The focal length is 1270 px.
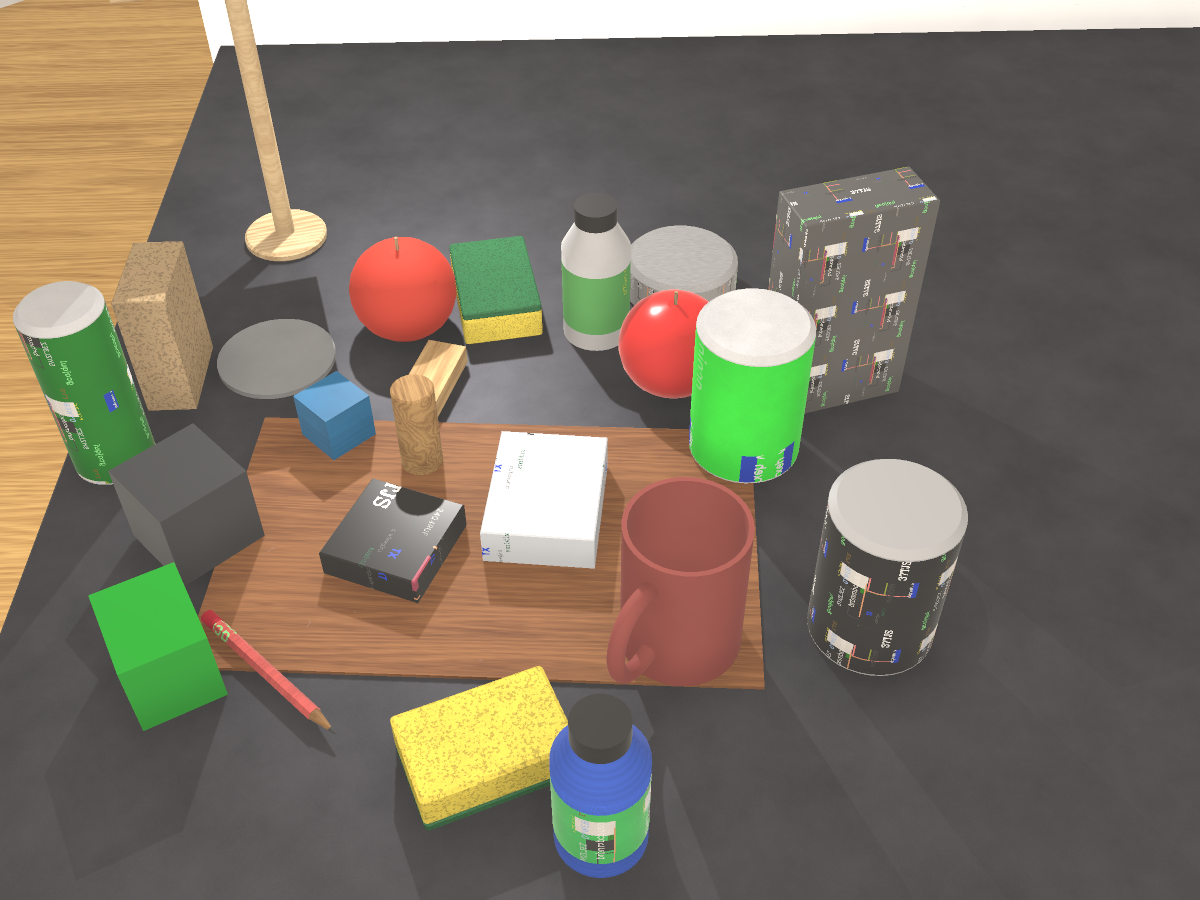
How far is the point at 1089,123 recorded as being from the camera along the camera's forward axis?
1161 millimetres

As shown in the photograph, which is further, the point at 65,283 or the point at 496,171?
the point at 496,171

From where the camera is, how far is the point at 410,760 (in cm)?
66.1

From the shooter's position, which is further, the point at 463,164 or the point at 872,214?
the point at 463,164

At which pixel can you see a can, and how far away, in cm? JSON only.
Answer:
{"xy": [884, 565], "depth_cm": 66.2}

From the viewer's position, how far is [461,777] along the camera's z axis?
2.146 feet

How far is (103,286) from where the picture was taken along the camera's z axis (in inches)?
79.66

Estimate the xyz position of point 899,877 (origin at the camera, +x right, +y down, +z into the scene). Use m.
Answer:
(0.152, 0.217, 0.646)

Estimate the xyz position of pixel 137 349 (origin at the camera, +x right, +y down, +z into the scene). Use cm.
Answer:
(-31.0, -6.7, 85.4)

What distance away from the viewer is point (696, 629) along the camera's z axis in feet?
2.260

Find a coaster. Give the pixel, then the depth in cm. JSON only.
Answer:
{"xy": [276, 358], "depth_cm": 92.7}

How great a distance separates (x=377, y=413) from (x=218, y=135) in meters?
0.414

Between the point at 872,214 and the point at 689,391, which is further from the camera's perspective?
the point at 689,391

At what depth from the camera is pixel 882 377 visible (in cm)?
88.8

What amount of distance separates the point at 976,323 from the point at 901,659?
34.0 centimetres

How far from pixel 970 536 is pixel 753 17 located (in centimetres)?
67.5

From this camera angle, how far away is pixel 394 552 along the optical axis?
0.771 m

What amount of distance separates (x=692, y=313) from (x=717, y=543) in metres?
0.194

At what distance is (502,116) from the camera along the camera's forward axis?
1.174 metres
